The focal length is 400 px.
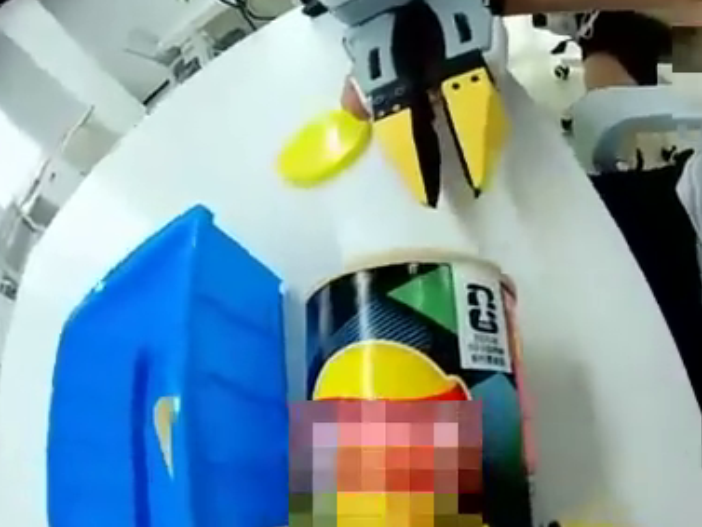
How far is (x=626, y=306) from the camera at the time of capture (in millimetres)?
132

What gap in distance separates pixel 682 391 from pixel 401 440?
12.0cm

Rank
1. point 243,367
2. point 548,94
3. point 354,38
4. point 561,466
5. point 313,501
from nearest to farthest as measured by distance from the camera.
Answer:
point 313,501 < point 561,466 < point 243,367 < point 354,38 < point 548,94

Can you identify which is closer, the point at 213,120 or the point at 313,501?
the point at 313,501

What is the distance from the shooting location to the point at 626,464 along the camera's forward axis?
0.337ft

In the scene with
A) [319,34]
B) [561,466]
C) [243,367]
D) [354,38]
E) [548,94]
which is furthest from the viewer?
[548,94]

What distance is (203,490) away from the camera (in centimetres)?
10.9

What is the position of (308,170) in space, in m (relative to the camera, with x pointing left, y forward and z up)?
(0.031, 0.265, 0.064)

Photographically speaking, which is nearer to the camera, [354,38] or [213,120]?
[354,38]

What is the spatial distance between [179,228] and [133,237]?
0.271 metres

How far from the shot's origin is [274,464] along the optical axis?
15.4 cm

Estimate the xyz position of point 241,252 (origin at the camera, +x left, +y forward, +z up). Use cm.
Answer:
(5.6, 19.6, 0.7)

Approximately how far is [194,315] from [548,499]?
0.503 feet

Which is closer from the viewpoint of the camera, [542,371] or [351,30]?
[542,371]

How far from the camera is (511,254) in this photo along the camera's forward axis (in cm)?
16.9

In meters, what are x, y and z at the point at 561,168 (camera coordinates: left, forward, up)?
(-0.105, 0.180, 0.054)

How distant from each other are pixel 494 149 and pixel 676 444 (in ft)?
0.455

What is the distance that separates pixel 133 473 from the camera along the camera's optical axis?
21.3 centimetres

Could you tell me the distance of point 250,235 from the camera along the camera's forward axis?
27.1 cm

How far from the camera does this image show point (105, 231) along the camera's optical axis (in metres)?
0.470

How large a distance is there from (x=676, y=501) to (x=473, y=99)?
181 millimetres

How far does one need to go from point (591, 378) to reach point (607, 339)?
18 mm

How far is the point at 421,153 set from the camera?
0.169 m
